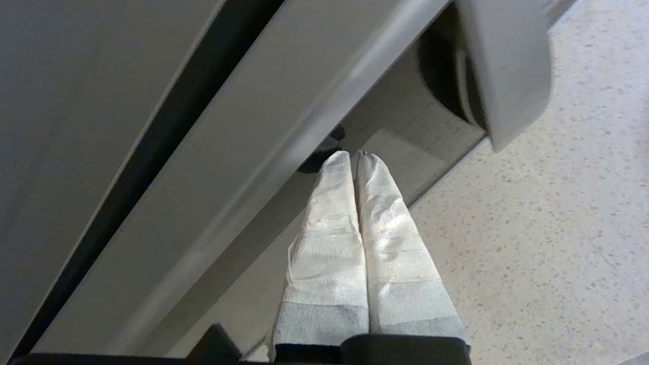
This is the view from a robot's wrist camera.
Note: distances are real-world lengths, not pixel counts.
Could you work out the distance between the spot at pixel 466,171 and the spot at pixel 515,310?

0.121 meters

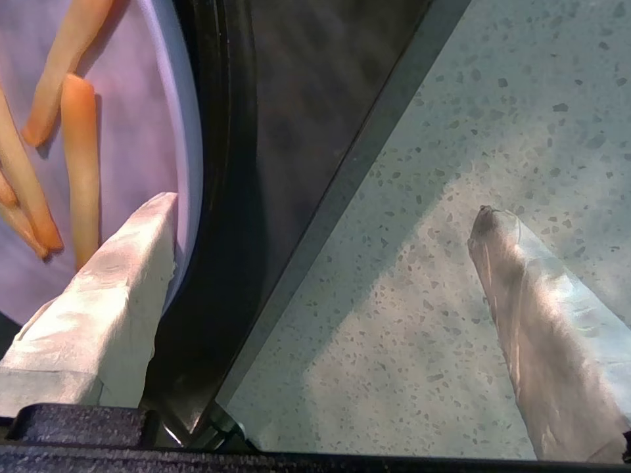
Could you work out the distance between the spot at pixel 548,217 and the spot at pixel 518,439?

0.105 meters

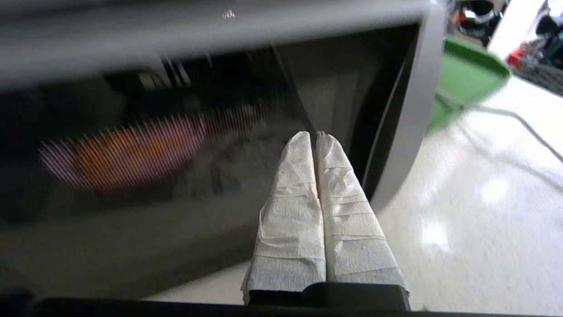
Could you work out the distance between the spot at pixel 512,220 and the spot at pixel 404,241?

0.161 meters

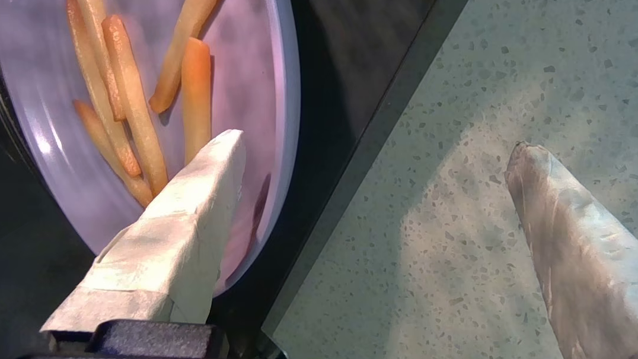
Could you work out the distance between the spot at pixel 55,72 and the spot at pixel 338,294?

0.205 meters

